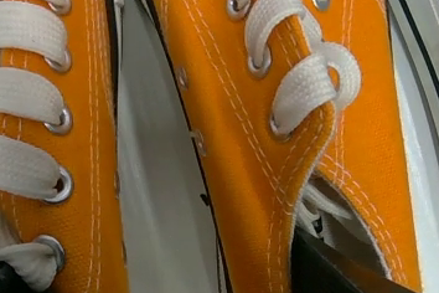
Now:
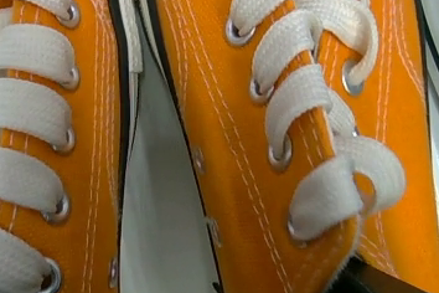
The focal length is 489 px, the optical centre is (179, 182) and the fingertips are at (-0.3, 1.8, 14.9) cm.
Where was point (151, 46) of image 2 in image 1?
out of view
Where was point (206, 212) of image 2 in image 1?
[191, 127]
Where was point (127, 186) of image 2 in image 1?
[118, 108]
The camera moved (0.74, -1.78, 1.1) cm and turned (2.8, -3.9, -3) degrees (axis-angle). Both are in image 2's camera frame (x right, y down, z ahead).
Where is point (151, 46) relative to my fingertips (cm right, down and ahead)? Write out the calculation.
Same point in image 1: out of view, so can't triangulate
Estimated depth: about 15.5 cm
Right of the camera = (x - centre x) * depth / focal length = (151 - 179) * 15.5 / 489 = -0.9 cm
Down from the camera = (y - centre y) * depth / focal length = (46 - 182) * 15.5 / 489 = -4.3 cm
From the fingertips = (right, down, depth) - fingertips = (-0.9, -4.3, 15.5) - (-0.3, 1.8, 14.9) = (-0.6, -6.1, 0.6) cm
Is that point where the fingertips would close? no
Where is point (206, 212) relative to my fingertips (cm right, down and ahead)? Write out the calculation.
Same point in image 1: (191, 127)
Lens distortion: small
Without the rotation = (191, 127) rotated by (-2.8, 3.9, 3) degrees = (227, 152)
Disparity in y = 152 - 212 = -60 px
Pixels from centre = 152 - 182 = -30 px
Depth = (focal length * move down - pixels from centre * move ahead) / disparity = (489 * (-1.78) - (-30) * 1.1) / (-60) = (-870.42 - (-33)) / (-60) = -837.42 / (-60) = 14.0 cm
Right of the camera = (x - centre x) * depth / focal length = (206 - 179) * 14.0 / 489 = 0.8 cm
Down from the camera = (y - centre y) * depth / focal length = (212 - 182) * 14.0 / 489 = 0.9 cm
From the fingertips = (right, down, depth) - fingertips = (0.8, 0.9, 14.0) - (-0.3, 1.8, 14.9) = (1.1, -0.9, -0.9) cm
Is that point where the fingertips would close? maybe
